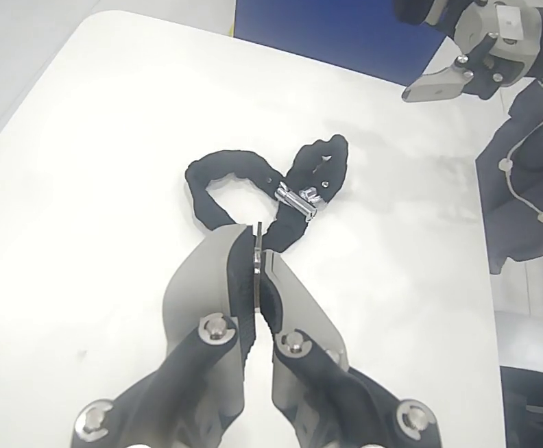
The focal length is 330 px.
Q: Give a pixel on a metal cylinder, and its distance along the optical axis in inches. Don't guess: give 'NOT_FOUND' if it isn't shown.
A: (299,199), 14.2 inches
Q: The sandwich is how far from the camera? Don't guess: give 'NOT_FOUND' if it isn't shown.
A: NOT_FOUND
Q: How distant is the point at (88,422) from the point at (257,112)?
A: Approx. 17.0 inches
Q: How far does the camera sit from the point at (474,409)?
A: Approx. 12.2 inches
